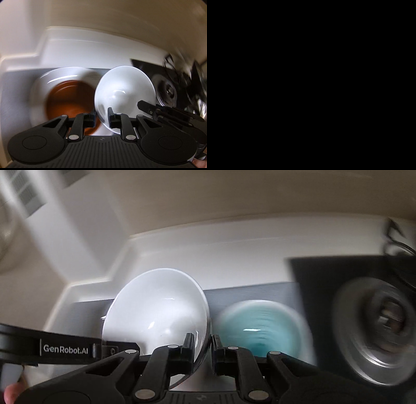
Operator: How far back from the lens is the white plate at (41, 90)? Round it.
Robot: approximately 21 cm
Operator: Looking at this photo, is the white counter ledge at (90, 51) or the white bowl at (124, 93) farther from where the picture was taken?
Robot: the white counter ledge
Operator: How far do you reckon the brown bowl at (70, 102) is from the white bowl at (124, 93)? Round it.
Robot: approximately 14 cm
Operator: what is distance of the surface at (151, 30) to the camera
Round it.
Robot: approximately 36 cm
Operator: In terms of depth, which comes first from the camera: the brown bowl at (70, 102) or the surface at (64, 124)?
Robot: the surface at (64, 124)
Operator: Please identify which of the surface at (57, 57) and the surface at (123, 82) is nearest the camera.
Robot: the surface at (123, 82)
